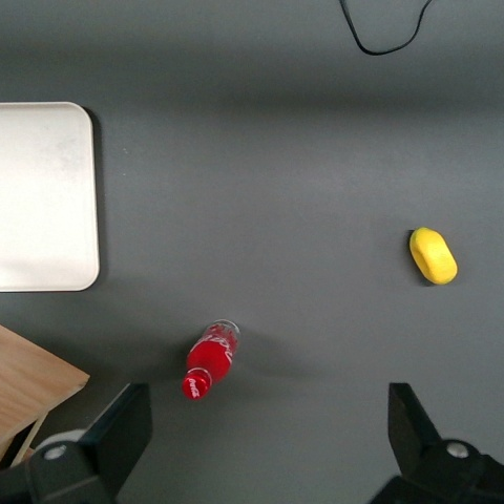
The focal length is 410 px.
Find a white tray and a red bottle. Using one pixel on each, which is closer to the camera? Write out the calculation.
White tray: pixel (13, 193), depth ≈ 58.3 cm
Red bottle: pixel (210, 360), depth ≈ 46.5 cm
Depths: 46.5 < 58.3
Closer to the camera: red bottle
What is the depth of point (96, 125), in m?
0.579
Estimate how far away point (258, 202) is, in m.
0.592
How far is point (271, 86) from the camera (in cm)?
58.0
